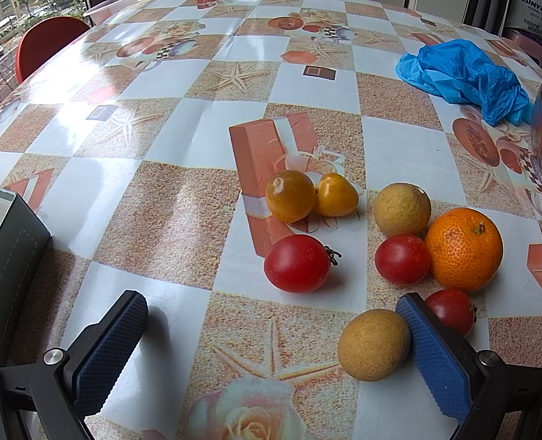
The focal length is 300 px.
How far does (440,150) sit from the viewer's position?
0.566 feet

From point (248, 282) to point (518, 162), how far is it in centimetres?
22.4

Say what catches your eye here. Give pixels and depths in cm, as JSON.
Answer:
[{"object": "tan round fruit", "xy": [373, 345], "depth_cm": 8.9}, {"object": "desk", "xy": [181, 112], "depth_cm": 19.0}, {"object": "small red tomato", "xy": [452, 310], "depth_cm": 9.6}, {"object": "large red tomato", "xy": [297, 263], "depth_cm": 10.7}]

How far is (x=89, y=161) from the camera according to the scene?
0.165 meters

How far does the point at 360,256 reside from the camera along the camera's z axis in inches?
5.14

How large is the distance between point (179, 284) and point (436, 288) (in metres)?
0.115

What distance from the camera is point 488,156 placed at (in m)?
0.173

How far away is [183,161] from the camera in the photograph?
0.533 feet

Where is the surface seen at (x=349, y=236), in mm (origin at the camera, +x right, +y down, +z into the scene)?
(37, 8, 136)

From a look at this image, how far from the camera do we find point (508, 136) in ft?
0.624

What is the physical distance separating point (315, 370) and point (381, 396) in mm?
29

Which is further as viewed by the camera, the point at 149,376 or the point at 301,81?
the point at 301,81

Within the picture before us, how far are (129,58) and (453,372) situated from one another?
1.124 feet

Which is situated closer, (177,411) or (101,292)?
(177,411)

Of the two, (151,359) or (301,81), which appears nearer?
(151,359)

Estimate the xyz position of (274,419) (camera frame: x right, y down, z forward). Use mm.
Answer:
(1, 74, 92)

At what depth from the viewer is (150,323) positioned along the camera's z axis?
111mm

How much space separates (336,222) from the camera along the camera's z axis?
0.461ft
